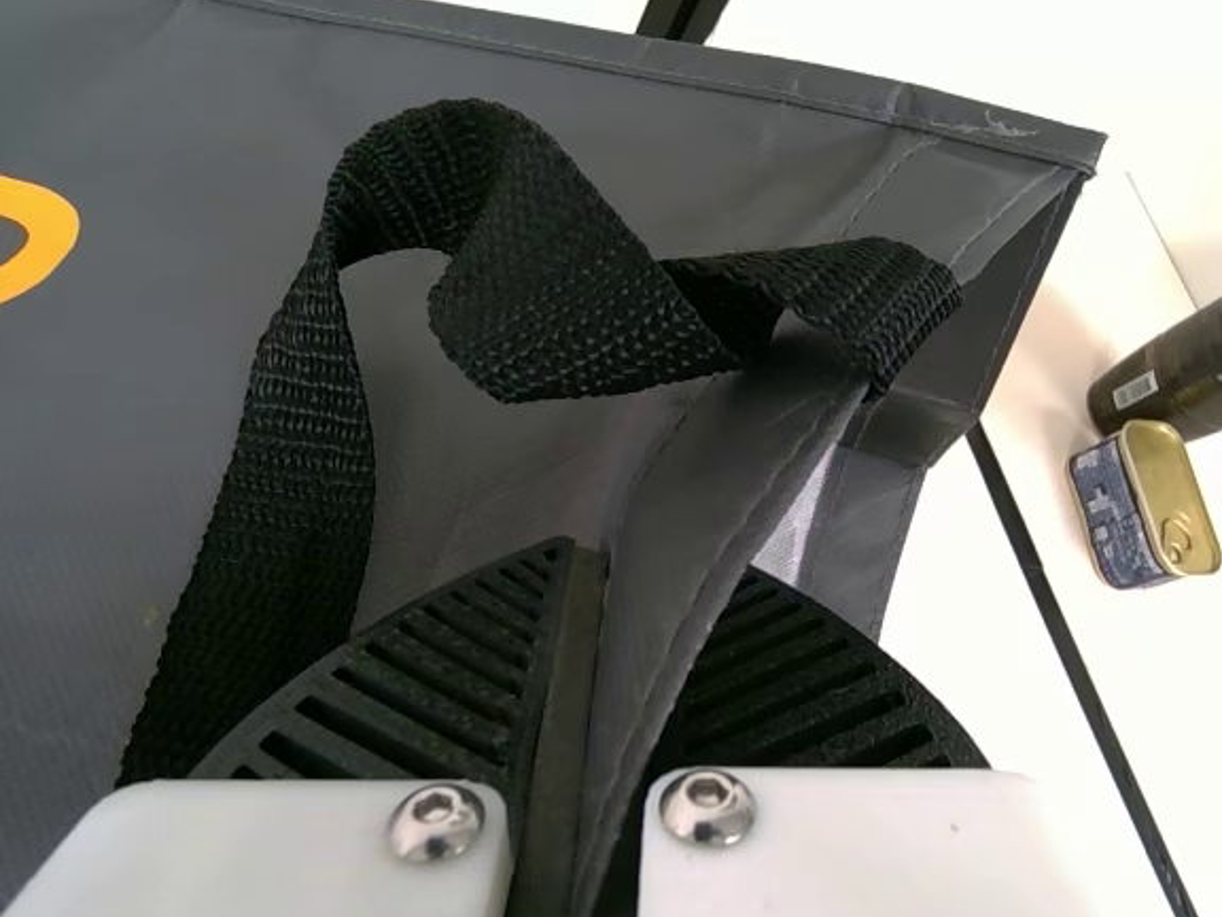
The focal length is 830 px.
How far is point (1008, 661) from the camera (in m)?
0.465
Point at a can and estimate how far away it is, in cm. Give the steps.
Pixel: (1142, 510)
Endpoints: (1116, 433), (1165, 580)
Span in pixels = sqrt((1165 - 1116)^2 + (580 - 433)^2) = 155 px
Actual span ≈ 9.3 cm
Distance from the camera = focal length * actual span / span in pixels = 830 * 9.3 / 155 = 49.8 cm
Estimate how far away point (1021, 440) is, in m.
0.532
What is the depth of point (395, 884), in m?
0.066
